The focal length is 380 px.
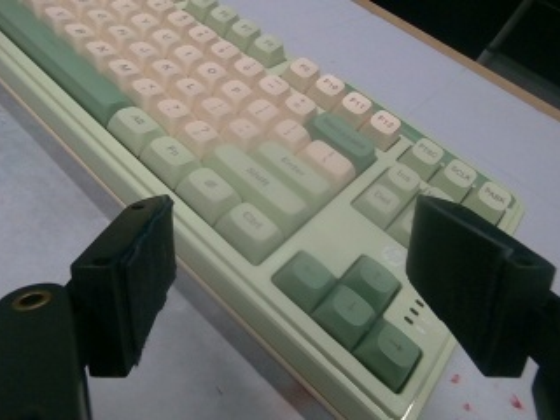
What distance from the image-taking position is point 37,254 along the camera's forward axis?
0.468 ft

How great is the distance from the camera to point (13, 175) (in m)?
0.161

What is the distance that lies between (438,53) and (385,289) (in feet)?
1.148

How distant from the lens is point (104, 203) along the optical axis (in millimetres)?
166

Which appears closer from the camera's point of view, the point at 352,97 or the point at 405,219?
the point at 405,219

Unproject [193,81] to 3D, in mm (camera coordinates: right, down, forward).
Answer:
(-44, -66, 193)

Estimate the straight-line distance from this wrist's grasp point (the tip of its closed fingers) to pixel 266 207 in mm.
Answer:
45

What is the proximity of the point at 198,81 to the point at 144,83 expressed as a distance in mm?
30

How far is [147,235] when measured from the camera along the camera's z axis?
7.8 cm

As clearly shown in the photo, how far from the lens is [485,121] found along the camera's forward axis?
332mm

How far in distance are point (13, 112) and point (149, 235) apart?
16.0 cm

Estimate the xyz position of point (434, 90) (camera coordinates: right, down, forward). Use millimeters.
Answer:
(137, -107, 344)

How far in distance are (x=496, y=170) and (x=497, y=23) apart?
145.0cm

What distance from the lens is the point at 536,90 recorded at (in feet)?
4.705

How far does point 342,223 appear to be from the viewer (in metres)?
0.168

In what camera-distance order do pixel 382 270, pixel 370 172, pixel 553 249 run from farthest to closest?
pixel 553 249 > pixel 370 172 > pixel 382 270

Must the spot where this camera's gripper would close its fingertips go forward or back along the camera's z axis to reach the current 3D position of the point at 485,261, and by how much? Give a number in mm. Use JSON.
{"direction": "back", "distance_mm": 36}

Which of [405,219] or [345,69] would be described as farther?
[345,69]

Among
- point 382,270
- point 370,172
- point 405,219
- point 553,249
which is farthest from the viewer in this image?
point 553,249

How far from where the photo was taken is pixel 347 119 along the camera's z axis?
20.9 centimetres

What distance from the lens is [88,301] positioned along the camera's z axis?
0.217 feet

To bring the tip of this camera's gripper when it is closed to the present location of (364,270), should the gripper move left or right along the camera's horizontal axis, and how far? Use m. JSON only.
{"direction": "right", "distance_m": 0.029}

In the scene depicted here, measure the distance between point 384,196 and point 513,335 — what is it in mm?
106

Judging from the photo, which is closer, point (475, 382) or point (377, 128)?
point (475, 382)

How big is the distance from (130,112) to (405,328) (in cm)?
14.5

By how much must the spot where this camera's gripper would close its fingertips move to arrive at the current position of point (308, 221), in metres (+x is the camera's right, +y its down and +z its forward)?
(0.009, -0.002, 0.051)

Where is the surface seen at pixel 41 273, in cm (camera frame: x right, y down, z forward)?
(-9.0, 2.4, 13.8)
